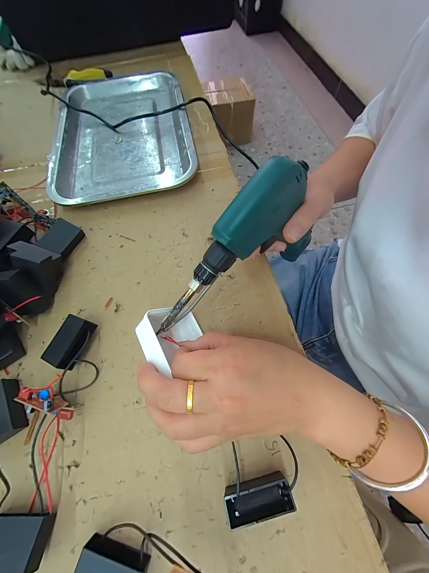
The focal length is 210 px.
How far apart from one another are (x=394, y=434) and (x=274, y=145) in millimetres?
1903

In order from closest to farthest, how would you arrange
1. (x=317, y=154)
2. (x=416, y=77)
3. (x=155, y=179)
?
(x=416, y=77) → (x=155, y=179) → (x=317, y=154)

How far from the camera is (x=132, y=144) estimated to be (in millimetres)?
338

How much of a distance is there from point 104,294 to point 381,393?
1.175 ft

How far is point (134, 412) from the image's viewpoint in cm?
19.5

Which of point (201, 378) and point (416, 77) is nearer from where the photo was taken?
point (201, 378)

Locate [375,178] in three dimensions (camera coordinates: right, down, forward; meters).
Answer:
(0.167, -0.111, 0.216)

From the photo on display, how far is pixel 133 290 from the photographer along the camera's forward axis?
9.60 inches

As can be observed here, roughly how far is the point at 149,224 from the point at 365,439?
29.9 cm

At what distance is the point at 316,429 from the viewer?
5.86 inches

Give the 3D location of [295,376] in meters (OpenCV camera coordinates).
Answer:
(0.057, 0.063, 0.147)

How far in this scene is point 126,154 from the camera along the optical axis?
0.330 metres

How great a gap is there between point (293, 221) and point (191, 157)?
19.3cm

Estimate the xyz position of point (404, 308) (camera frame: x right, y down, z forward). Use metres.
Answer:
(0.164, 0.019, 0.181)

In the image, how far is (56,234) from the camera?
25.3cm

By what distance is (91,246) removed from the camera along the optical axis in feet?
0.886

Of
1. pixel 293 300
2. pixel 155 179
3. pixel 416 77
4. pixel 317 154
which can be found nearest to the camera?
pixel 416 77

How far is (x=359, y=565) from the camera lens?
15.0cm

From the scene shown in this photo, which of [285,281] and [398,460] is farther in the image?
[285,281]

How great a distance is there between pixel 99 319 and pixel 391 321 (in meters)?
0.294

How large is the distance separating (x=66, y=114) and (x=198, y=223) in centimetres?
31.8

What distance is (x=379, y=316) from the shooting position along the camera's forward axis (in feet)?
0.688

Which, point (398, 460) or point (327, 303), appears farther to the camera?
point (327, 303)
